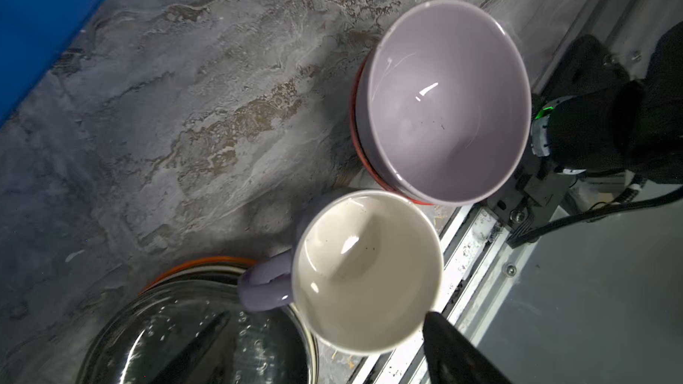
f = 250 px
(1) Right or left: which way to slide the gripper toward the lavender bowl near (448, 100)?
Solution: Right, I think.
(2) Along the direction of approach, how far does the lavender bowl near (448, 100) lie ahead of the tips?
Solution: About 14.2 centimeters, forward only.
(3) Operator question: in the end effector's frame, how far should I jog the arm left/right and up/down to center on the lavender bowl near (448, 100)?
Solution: Move the gripper 9.4 centimeters to the right and 5.6 centimeters up.
